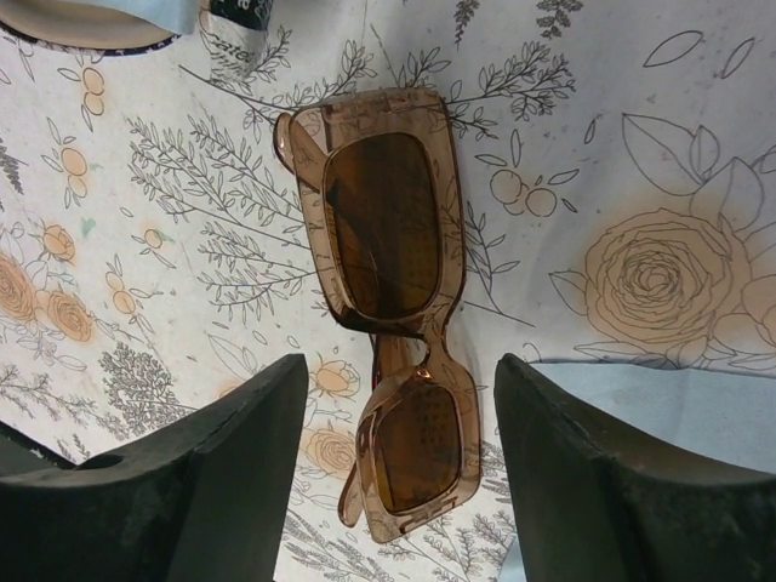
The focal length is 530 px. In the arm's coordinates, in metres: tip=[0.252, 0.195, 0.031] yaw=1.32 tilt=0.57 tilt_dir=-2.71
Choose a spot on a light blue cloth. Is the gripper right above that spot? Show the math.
Light blue cloth: at (762, 423)
Spot straight below the gripper: (411, 344)
Offset right in the picture ~ 0.099 m
Offset up in the picture ~ -0.016 m
Picture right, in the arm's axes = (cos(yaw), sin(yaw)) = (cos(1.32), sin(1.32)) = (0.248, 0.969)
Picture up, in the arm's axes = (-sin(yaw), cos(yaw)) = (-0.969, 0.248)
Move = offset right * picture right + offset up * picture up = 0.099 * (0.248, 0.969) + (-0.016) * (-0.969, 0.248) = (0.040, 0.092) m
Target = tip + move = (0.252, 0.195) + (0.040, 0.092) = (0.292, 0.287) m
Length of the move = sqrt(0.040**2 + 0.092**2) = 0.100 m
Lined up (within 0.02 m)? 0.100 >= 0.02, so no
